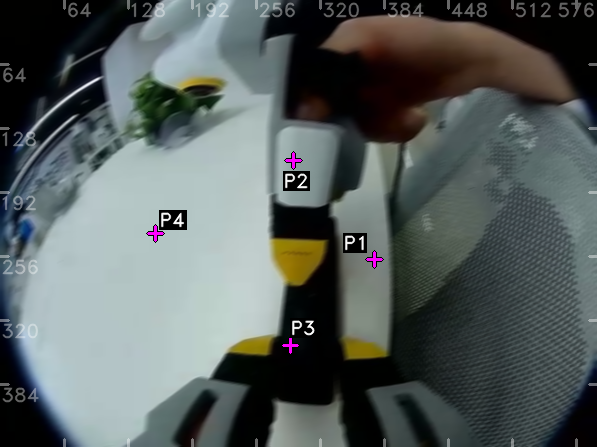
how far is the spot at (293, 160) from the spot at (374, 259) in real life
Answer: 13.2 centimeters
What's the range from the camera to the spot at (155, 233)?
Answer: 19.1 centimeters
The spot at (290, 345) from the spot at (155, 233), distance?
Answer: 21.3 centimeters
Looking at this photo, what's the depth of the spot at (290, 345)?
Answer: 10.2 centimeters
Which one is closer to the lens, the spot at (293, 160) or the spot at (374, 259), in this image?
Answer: The spot at (293, 160)
